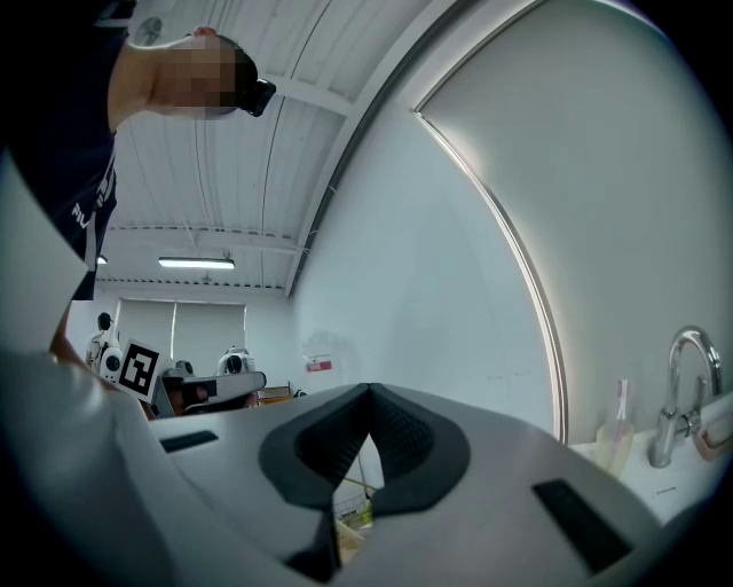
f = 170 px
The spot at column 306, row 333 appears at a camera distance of 247 cm.
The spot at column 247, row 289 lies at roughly 383 cm from the camera.
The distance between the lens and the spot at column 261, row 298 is 398 cm.
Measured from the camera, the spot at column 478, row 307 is 44 cm away.
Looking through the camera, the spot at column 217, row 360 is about 305 cm away.
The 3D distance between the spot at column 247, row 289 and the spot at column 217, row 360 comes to 185 cm.
